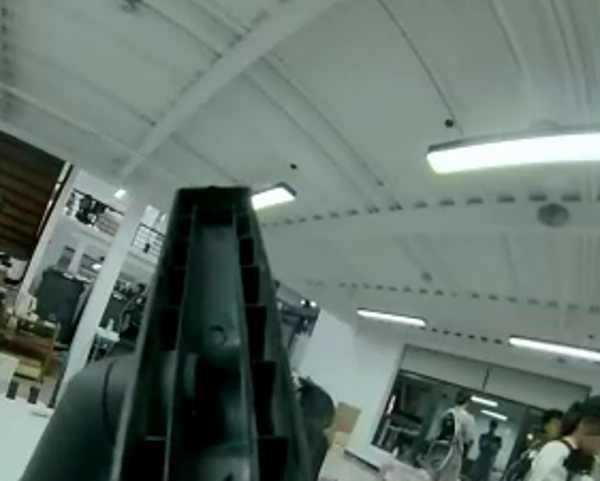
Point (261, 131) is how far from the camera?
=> About 273.7cm from the camera.
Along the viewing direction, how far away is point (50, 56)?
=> Roughly 219.9cm.
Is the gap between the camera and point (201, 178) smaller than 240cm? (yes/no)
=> No.
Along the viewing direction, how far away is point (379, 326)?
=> About 561.1cm.
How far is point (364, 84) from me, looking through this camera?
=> Roughly 202.4cm.
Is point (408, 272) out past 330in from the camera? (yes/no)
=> No.
